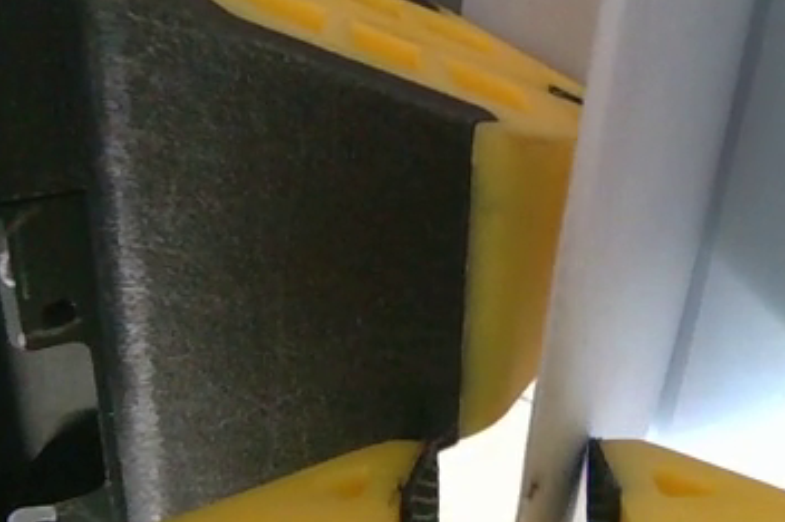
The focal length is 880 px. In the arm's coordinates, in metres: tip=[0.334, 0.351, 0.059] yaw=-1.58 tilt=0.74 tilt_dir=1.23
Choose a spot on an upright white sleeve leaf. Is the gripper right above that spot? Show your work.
Upright white sleeve leaf: at (652, 74)
Going straight down, the gripper lands at: (539, 462)
Offset right in the image ≈ 0.010 m
Offset up in the image ≈ 0.043 m
Image right, in the arm's axes = (cos(yaw), sin(yaw)) = (cos(-1.58), sin(-1.58)) = (-0.009, -1.000)
Image up, in the arm's axes = (-sin(yaw), cos(yaw)) = (1.000, -0.009)
Move = offset right × image right + offset up × image up = 0.010 × (-0.009, -1.000) + 0.043 × (1.000, -0.009) = (0.043, -0.010) m
Target = tip + move = (0.334, 0.351) + (0.043, -0.010) = (0.377, 0.341) m
Distance to move = √(0.043² + (-0.010)²) = 0.044 m
Lined up (within 0.02 m)? 0.044 ≥ 0.02, so no
